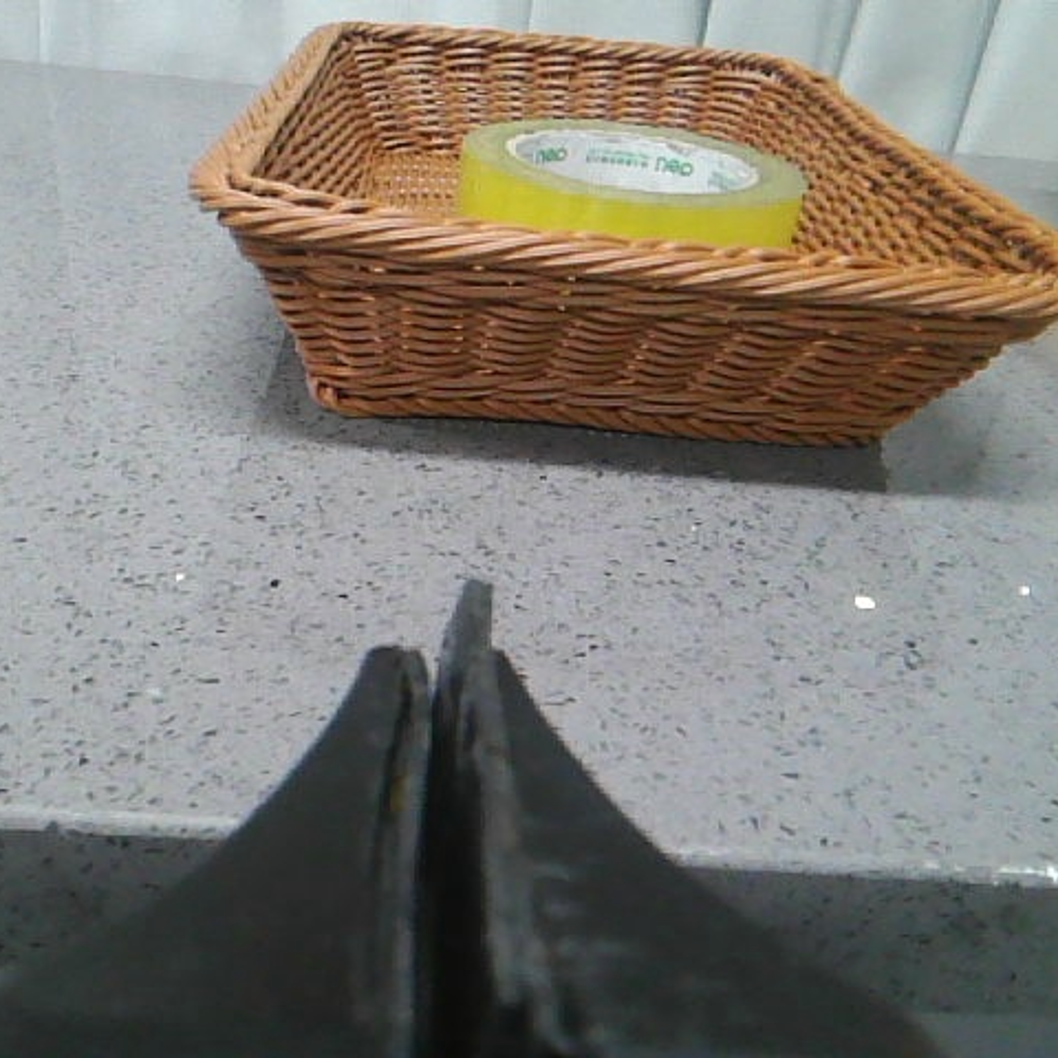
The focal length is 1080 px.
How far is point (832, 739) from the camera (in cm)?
21.4
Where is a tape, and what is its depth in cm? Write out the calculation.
Pixel: (521, 186)
Endpoints: (462, 164), (800, 197)
Span in pixels = sqrt((800 - 462)**2 + (197 - 164)**2) = 340 px
Actual span ~ 10.2 cm
Depth = focal length * actual span / span in pixels = 1080 * 10.2 / 340 = 32.4 cm
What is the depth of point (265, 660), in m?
0.219
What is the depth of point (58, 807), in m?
0.182
